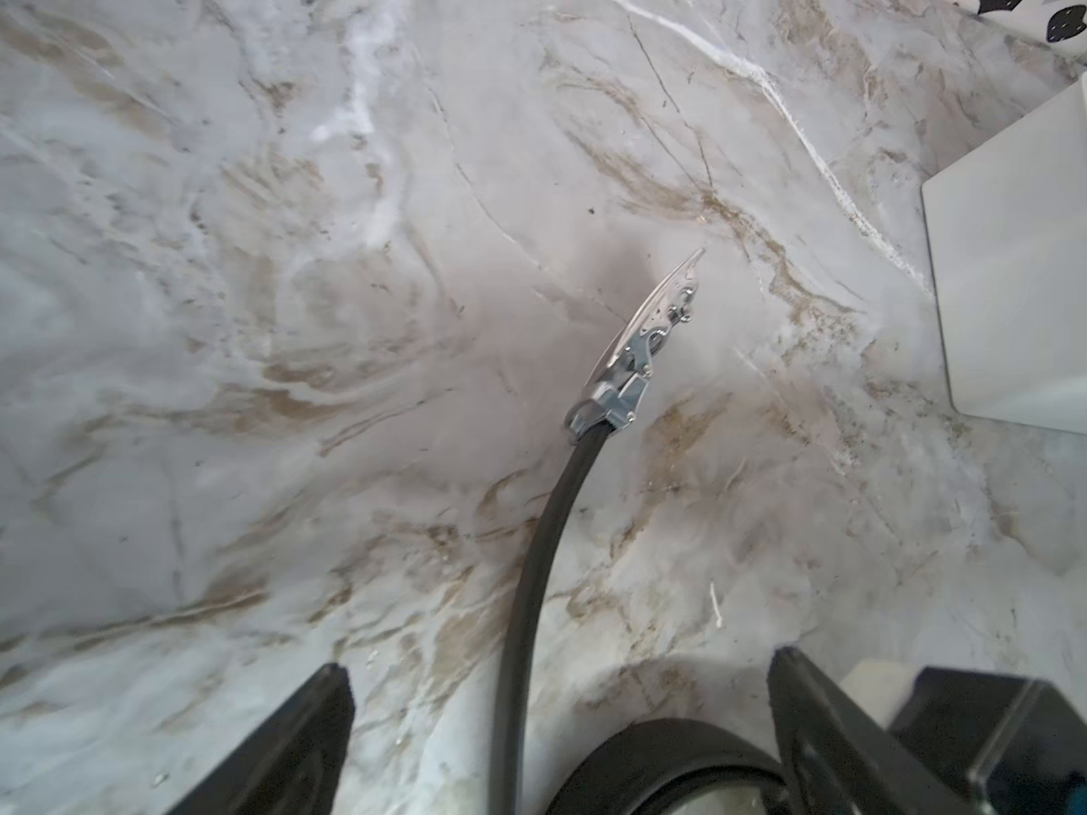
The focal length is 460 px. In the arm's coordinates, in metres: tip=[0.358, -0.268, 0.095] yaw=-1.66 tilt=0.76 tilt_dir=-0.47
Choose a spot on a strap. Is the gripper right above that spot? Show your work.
Strap: at (530, 565)
Spot straight below the gripper: (473, 620)
Gap right in the image ≈ 0.020 m
Gap up in the image ≈ 0.018 m
Image right, in the arm's axes = (cos(yaw), sin(yaw)) = (cos(-1.66), sin(-1.66)) = (-0.089, -0.996)
Image up, in the arm's axes = (-sin(yaw), cos(yaw)) = (0.996, -0.089)
Move = gap right * image right + gap up * image up = 0.020 * (-0.089, -0.996) + 0.018 * (0.996, -0.089) = (0.016, -0.022) m
Goal = tip + move = (0.358, -0.268) + (0.016, -0.022) = (0.374, -0.290) m
Distance to move = sqrt(0.016^2 + (-0.022)^2) = 0.027 m
Lined up (within 0.02 m)? 0.027 >= 0.02, so no
